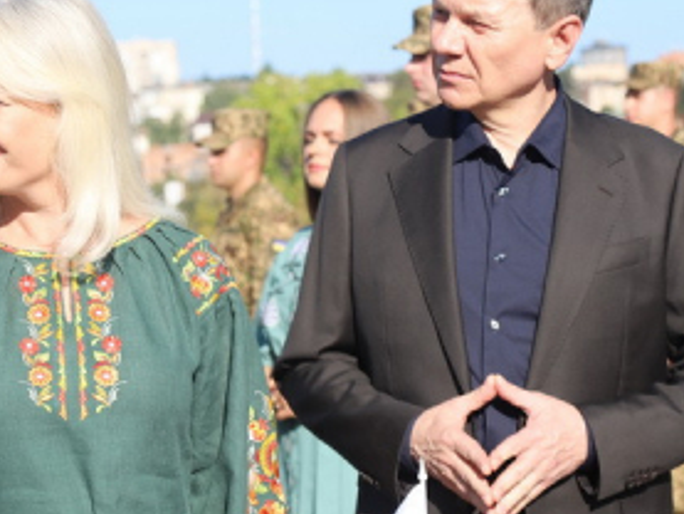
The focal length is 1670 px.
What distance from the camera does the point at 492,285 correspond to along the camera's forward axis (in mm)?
3214

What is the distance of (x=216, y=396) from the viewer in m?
3.04

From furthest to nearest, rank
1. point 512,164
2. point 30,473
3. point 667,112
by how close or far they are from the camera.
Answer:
point 667,112 → point 512,164 → point 30,473

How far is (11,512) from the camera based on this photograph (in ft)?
9.27

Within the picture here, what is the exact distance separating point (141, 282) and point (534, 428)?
75 cm

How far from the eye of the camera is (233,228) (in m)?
9.07

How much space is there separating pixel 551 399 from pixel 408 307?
37 cm

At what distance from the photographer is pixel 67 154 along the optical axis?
2.98 metres

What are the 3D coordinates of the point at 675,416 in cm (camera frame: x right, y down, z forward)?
(62, 30, 313)

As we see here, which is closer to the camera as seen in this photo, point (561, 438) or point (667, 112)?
point (561, 438)

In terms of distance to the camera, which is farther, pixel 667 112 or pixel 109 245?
pixel 667 112

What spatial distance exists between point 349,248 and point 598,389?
58 cm

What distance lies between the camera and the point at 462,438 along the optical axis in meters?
2.98

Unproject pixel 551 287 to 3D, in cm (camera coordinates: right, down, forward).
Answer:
(39, 6, 315)

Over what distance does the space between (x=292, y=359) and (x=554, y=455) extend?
637 millimetres

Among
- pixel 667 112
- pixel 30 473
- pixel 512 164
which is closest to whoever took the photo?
pixel 30 473

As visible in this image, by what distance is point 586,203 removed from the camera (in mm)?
3230

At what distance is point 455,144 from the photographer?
133 inches

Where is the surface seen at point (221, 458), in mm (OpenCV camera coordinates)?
(-220, 366, 3046)

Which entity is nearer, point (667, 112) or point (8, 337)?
point (8, 337)

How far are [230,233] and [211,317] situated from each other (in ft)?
19.9

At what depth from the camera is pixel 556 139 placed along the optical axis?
131 inches

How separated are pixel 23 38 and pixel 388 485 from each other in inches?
41.8
